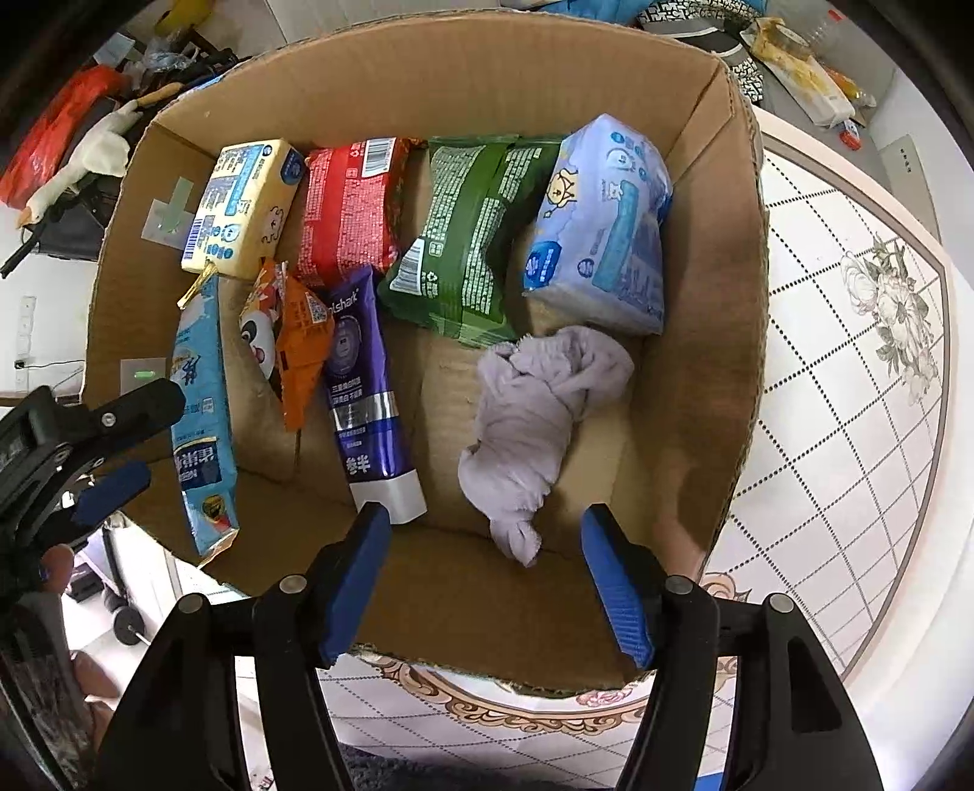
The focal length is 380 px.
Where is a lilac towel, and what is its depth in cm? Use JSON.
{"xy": [542, 386], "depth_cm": 15.5}
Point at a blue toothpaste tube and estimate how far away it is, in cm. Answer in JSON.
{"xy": [370, 435], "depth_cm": 18.3}
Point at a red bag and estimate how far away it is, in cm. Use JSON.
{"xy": [353, 210], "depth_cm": 17.3}
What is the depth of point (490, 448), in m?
0.17
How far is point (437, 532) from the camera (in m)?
0.20
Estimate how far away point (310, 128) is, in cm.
16.0
